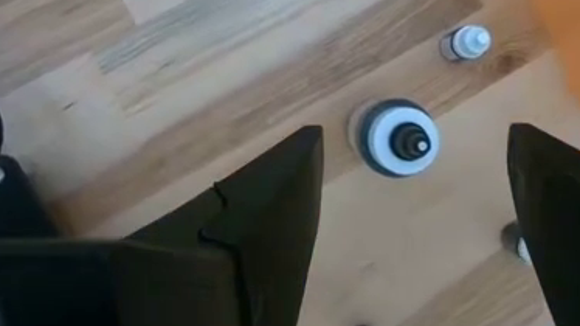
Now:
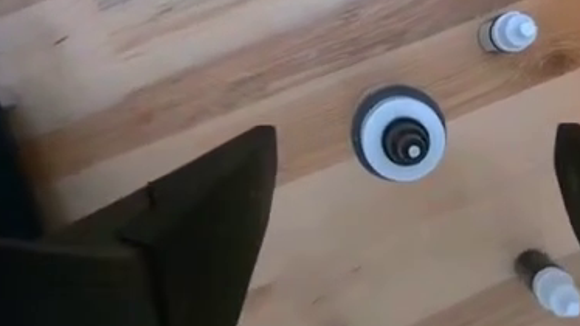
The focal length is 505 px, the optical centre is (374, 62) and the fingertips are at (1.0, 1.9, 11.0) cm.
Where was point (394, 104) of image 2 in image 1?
[395, 113]
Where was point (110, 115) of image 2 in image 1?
[129, 166]
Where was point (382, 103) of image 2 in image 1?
[384, 113]
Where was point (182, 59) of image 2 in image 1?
[188, 105]
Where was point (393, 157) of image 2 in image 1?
[403, 155]
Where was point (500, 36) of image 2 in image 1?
[460, 46]
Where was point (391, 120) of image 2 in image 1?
[394, 126]
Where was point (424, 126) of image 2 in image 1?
[421, 127]
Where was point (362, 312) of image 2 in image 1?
[380, 303]
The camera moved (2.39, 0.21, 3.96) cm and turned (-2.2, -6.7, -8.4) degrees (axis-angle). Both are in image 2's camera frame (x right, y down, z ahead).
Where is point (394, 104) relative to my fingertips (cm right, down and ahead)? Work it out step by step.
In image 1: (395, 113)
Lens distortion: small
Corrected for the turn = (395, 113) rotated by (2.2, 6.7, 8.4) degrees = (448, 101)
Disparity in x = 448 − 394 = 54 px
Pixels from centre = 448 − 374 = 74 px
Depth = (focal length × move right − pixels from centre × move ahead) / disparity = (505 × 2.39 − 74 × 3.96) / 54 = (1206.95 − 293.04) / 54 = 913.91 / 54 = 16.9 cm
Right of the camera = (x − centre x) × depth / focal length = (394 − 374) × 16.9 / 505 = 0.7 cm
Down from the camera = (y − centre y) × depth / focal length = (104 − 62) × 16.9 / 505 = 1.4 cm
Offset = (right, down, depth) − fingertips = (0.7, 1.4, 16.9) − (1.0, 1.9, 11.0) = (-0.3, -0.5, 5.9) cm
Is that point where the fingertips would close? no
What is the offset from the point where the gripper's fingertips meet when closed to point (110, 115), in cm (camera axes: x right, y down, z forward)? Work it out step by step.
In image 1: (129, 166)
Lens distortion: small
Corrected for the turn = (129, 166) rotated by (2.2, 6.7, 8.4) degrees = (189, 111)
Disparity in x = 189 − 110 = 79 px
Pixels from centre = 189 − 374 = -185 px
Depth = (focal length × move right − pixels from centre × move ahead) / disparity = (505 × 2.39 − (-185) × 3.96) / 79 = (1206.95 − (-732.6)) / 79 = 1939.55 / 79 = 24.6 cm
Right of the camera = (x − centre x) × depth / focal length = (110 − 374) × 24.6 / 505 = -12.9 cm
Down from the camera = (y − centre y) × depth / focal length = (115 − 62) × 24.6 / 505 = 2.6 cm
Offset = (right, down, depth) − fingertips = (-12.9, 2.6, 24.6) − (1.0, 1.9, 11.0) = (-13.9, 0.7, 13.6) cm
Is that point where the fingertips would close? no
